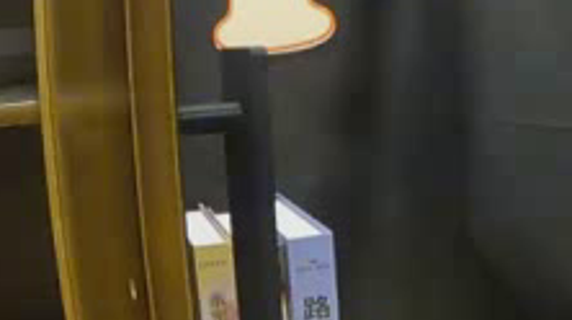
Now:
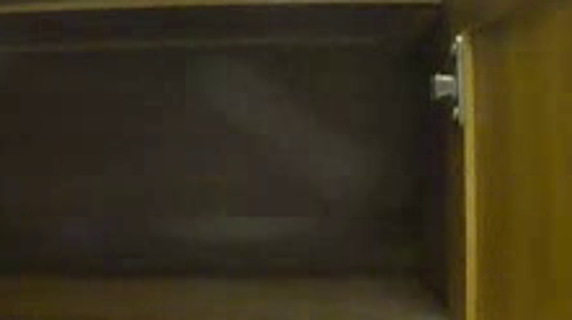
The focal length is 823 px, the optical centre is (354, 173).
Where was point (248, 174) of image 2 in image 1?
out of view
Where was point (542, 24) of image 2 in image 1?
out of view
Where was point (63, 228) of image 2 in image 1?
out of view
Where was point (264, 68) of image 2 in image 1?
out of view
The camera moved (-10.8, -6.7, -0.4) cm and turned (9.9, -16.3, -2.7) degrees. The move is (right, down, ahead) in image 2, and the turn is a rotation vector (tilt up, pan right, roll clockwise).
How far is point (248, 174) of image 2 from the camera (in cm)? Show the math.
Same point in image 1: out of view, so can't triangulate
Depth by eye ≈ 76.9 cm
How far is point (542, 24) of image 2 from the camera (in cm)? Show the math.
Same point in image 1: out of view, so can't triangulate
Depth by eye ≈ 36.1 cm
